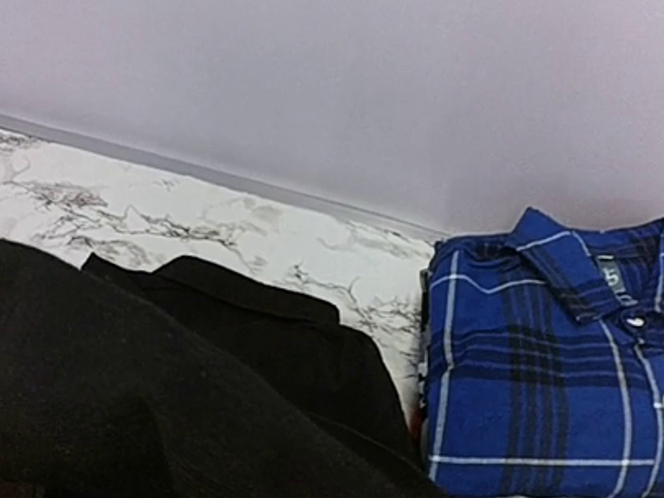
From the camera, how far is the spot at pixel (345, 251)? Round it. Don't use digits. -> twenty-one inches
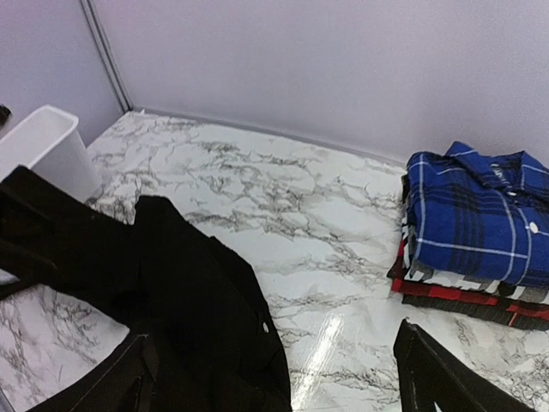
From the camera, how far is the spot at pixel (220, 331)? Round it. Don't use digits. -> eleven inches
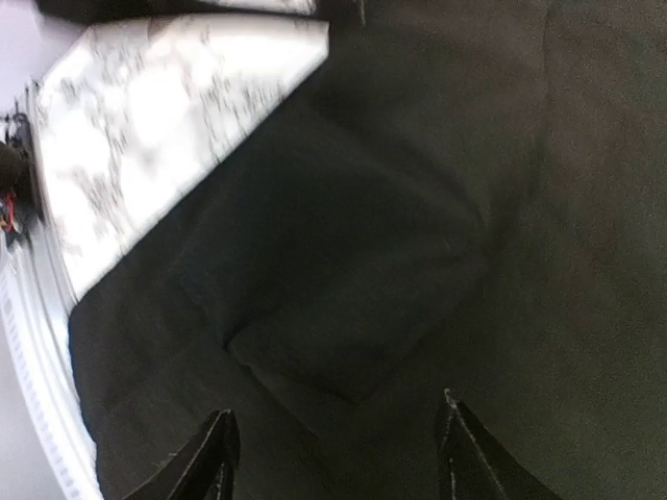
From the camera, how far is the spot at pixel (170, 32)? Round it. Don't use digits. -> twelve inches
